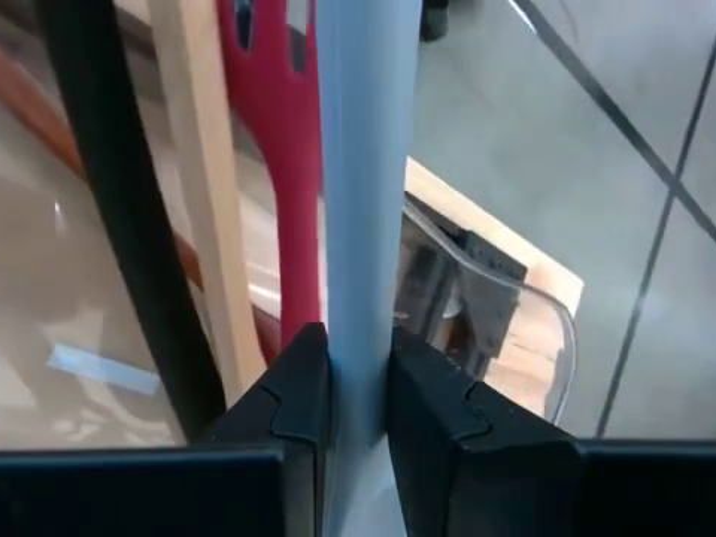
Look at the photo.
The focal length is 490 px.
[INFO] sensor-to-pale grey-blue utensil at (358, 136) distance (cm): 7.3
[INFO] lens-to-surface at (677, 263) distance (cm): 253.7
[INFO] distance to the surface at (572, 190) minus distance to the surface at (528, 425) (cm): 186.6
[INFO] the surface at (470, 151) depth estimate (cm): 157.4
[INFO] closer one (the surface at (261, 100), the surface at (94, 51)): surface at (94, 51)
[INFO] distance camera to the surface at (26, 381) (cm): 17.3
